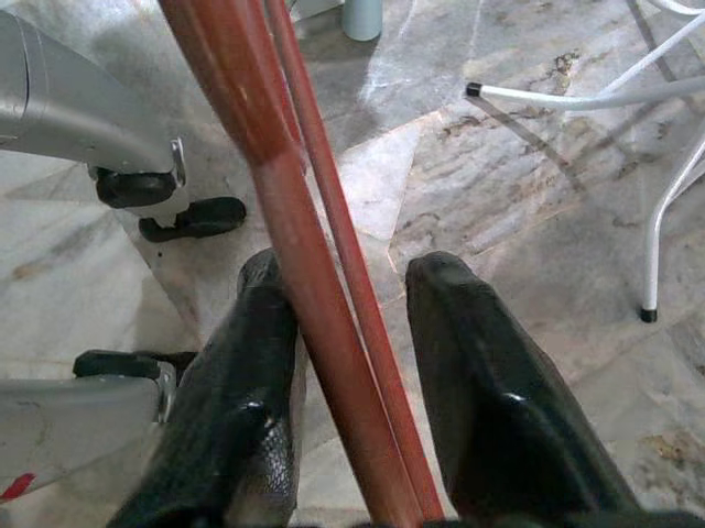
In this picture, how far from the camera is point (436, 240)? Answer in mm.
approximately 906mm
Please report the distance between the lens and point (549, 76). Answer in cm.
approximately 100.7cm
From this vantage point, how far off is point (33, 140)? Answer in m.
approximately 0.362m
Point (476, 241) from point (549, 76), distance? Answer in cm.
approximately 43.0cm
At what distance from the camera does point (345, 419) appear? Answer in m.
approximately 0.075m
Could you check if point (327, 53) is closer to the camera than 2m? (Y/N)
Y
